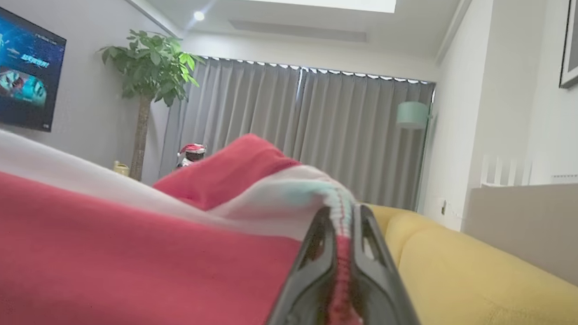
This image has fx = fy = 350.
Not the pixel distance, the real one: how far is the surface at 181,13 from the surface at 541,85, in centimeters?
370.9 centimeters or so.
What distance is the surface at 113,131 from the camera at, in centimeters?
The surface at 113,131 sits about 360.2 centimeters away.
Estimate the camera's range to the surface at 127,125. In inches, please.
About 147.8 inches from the camera.
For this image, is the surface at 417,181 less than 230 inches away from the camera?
Yep
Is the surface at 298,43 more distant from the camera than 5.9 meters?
Nope
